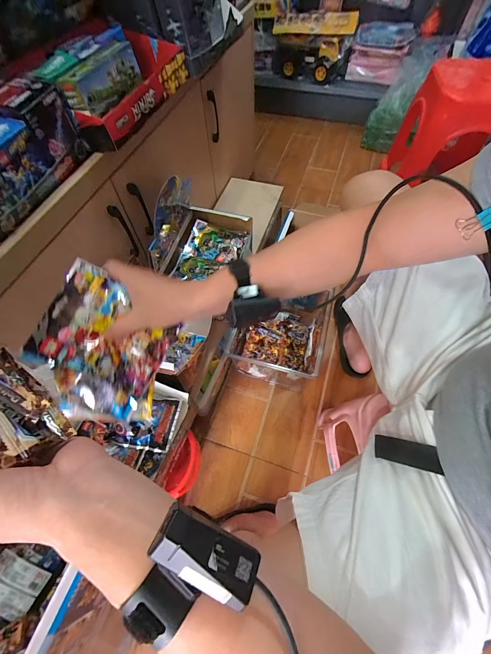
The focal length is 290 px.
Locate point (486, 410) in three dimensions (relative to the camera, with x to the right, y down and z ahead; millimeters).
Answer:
(245, 86, 293)

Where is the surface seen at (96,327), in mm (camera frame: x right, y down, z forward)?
(-197, 1, 381)

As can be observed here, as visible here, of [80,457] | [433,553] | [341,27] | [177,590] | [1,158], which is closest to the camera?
[177,590]

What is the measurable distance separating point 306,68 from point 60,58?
1580 mm

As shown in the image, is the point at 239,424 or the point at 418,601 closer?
the point at 418,601

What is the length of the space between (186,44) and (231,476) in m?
0.990

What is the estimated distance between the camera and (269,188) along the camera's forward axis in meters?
1.020

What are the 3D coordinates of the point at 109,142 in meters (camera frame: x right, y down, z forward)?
(-0.217, -0.296, 0.461)

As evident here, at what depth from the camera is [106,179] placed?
0.510m

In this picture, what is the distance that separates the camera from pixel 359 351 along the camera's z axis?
832 millimetres

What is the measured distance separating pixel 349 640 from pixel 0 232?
22.18 inches

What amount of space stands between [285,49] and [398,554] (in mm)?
2050

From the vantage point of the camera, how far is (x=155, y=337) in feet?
1.316

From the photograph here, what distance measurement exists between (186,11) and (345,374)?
2.996ft

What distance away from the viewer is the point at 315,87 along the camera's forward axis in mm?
1576

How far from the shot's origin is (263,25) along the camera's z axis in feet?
4.996

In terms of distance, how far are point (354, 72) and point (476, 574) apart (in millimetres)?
2039

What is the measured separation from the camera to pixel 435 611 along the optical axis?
0.887ft

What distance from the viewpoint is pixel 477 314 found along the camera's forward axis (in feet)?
1.448

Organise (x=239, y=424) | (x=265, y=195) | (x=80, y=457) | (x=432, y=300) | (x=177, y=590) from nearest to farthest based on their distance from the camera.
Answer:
(x=177, y=590) → (x=80, y=457) → (x=432, y=300) → (x=239, y=424) → (x=265, y=195)

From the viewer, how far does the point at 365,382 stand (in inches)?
34.37

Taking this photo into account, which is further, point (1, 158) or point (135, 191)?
point (135, 191)

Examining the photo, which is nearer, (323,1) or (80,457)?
(80,457)
